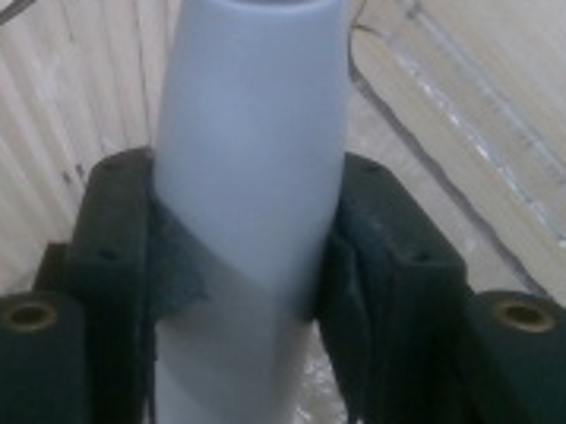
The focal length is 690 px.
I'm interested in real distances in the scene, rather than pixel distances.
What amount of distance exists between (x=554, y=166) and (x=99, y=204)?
177 mm

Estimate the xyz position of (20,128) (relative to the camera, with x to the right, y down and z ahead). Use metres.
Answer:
(-0.080, -0.025, 0.199)

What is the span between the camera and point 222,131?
0.263 ft

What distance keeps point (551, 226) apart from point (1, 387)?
0.19 metres

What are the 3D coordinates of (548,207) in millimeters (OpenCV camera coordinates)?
(78, -2, 222)

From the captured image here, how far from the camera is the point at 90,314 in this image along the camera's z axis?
7.2 cm

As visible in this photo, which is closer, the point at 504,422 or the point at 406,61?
the point at 504,422

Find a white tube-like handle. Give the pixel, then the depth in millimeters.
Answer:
[254, 124], 79 millimeters

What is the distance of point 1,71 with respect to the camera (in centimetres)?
20.2

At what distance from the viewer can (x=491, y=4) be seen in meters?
0.24

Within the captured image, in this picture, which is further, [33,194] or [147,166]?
[33,194]

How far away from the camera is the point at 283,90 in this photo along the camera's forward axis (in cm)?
7.8

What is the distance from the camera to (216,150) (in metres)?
0.08

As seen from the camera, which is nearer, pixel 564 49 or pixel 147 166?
pixel 147 166

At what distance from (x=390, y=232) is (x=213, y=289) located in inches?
0.94

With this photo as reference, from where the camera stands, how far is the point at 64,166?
19.9 cm

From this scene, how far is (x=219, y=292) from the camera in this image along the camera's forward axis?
9.0cm
